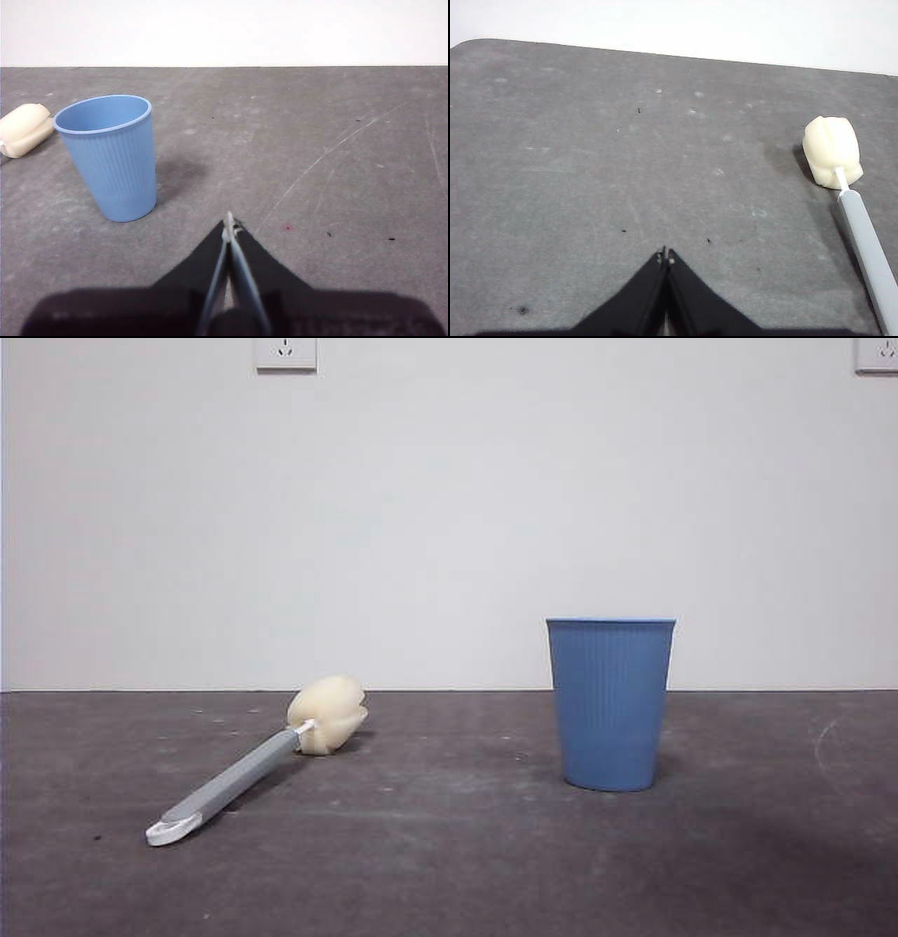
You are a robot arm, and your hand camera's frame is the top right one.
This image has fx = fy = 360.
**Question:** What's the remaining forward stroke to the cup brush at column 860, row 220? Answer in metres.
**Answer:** Looks like 0.168 metres.

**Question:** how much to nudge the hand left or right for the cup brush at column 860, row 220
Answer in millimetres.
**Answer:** 169 millimetres to the right or so.

